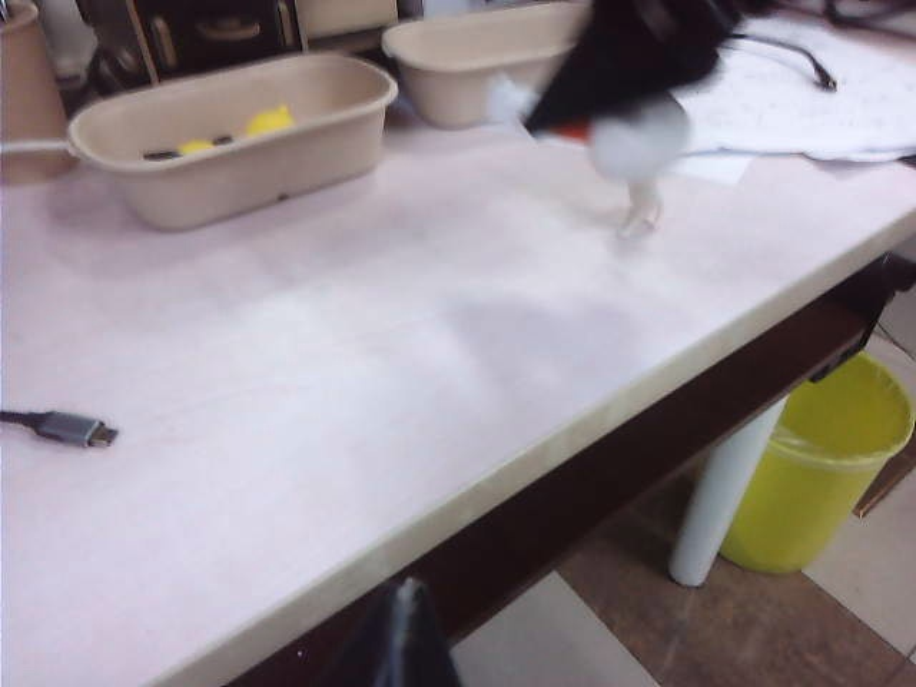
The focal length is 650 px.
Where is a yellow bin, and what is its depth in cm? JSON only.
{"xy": [829, 465], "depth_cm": 82.5}
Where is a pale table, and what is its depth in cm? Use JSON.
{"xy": [358, 372], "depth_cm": 28.5}
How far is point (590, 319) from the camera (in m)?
0.309
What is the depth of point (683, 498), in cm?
109.7
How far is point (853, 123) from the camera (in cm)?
46.7
